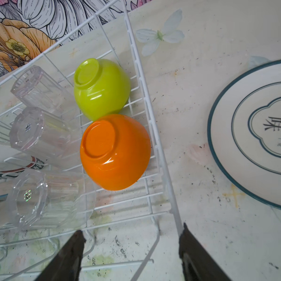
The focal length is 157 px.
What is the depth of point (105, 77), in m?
0.256
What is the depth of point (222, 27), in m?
0.277
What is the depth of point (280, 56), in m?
0.226
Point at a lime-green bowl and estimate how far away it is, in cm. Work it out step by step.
Pixel: (102, 87)
Endpoints: (74, 95), (128, 77)
Apparent span = √((128 − 74)² + (95 − 77)²) = 57 px
Physical span ≈ 10.1 cm
Depth = focal length × physical span / apparent span = 157 × 10.1 / 57 = 27.8 cm
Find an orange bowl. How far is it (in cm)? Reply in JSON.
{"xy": [115, 151], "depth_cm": 20.6}
